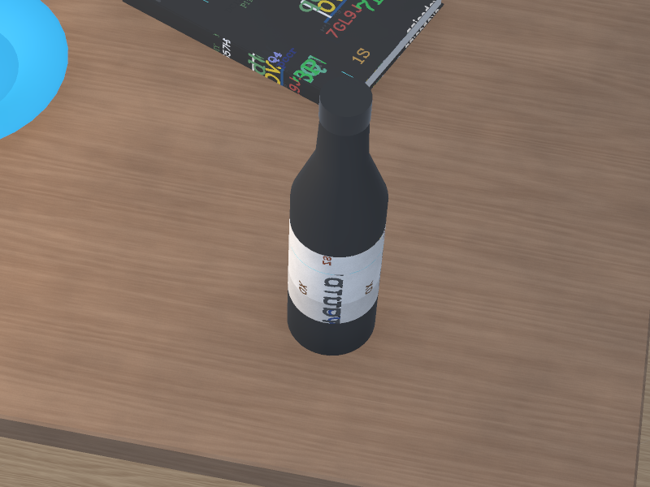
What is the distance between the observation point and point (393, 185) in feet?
3.860

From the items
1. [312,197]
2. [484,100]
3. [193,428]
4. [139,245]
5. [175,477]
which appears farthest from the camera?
[175,477]

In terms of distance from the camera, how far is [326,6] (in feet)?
4.107

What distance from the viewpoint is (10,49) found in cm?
123.4

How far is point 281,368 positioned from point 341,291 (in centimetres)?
8.6

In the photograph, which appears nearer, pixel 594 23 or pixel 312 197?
pixel 312 197

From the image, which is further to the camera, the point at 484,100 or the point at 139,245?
the point at 484,100

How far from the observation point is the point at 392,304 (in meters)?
1.117

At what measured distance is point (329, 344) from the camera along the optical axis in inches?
42.54

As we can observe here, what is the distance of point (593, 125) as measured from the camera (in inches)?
47.85

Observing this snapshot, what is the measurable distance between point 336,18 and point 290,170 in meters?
0.138

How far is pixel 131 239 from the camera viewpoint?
1142 mm

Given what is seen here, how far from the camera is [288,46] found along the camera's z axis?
48.28 inches

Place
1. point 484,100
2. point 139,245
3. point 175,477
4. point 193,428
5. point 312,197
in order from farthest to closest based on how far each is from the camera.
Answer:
point 175,477
point 484,100
point 139,245
point 193,428
point 312,197

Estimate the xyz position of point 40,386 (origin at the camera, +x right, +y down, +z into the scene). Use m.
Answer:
(-0.187, 0.094, 1.071)

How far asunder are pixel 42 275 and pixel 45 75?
0.561 feet

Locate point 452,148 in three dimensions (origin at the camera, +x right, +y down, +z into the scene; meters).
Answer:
(0.094, -0.070, 1.198)

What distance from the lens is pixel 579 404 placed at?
3.532ft

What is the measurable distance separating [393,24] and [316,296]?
292 mm

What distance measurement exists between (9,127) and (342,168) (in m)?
0.331

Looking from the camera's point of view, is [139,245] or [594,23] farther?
[594,23]

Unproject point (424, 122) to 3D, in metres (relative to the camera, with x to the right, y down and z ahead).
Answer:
(0.074, -0.090, 1.212)

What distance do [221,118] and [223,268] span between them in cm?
13.5
